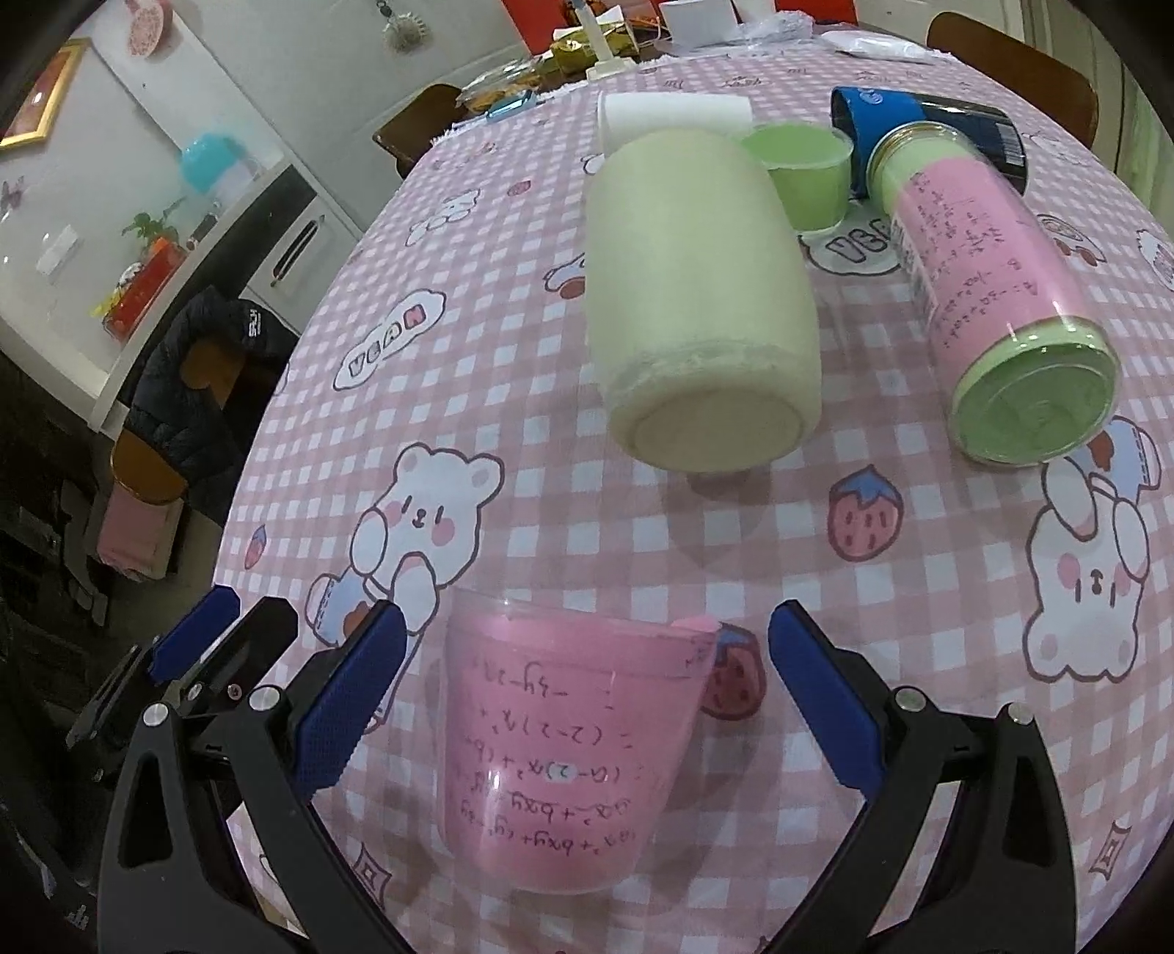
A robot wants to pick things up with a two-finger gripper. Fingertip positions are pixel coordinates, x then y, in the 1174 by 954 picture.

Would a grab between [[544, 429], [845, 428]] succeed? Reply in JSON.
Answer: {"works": false, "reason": "slips"}

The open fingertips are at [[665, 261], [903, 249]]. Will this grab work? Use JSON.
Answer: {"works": false, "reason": "finger_hits_object"}

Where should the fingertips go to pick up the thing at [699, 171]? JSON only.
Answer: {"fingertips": [[573, 286], [826, 269]]}

